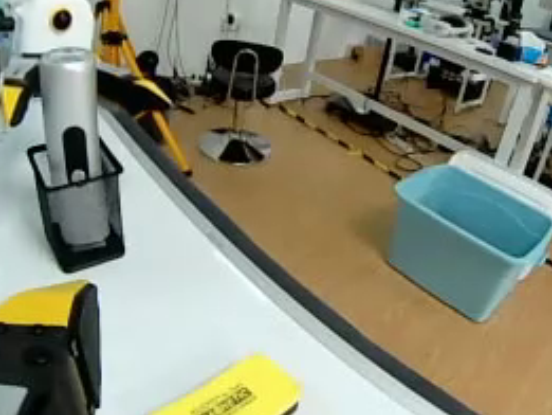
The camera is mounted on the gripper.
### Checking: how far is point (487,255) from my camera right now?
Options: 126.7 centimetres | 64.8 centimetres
126.7 centimetres

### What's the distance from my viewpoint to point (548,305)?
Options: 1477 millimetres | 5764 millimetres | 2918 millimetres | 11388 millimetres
1477 millimetres

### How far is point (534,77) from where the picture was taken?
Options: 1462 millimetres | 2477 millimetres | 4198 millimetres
1462 millimetres

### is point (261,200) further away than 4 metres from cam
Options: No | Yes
No

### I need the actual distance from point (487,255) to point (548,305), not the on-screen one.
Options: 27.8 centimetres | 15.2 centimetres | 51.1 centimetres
51.1 centimetres

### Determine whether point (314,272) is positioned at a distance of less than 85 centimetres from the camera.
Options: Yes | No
No

